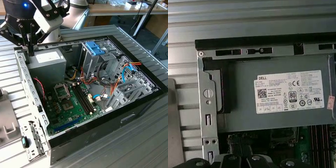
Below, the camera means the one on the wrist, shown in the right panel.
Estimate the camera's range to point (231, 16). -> Point (231, 16) sits about 37 centimetres away.
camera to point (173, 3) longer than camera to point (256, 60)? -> yep
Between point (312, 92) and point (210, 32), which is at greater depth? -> That would be point (210, 32).
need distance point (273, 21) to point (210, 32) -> My estimate is 12 centimetres.
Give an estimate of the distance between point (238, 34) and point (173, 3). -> ~14 centimetres
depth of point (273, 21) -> I'd say 38 centimetres.
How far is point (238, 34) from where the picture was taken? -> About 37 centimetres from the camera.
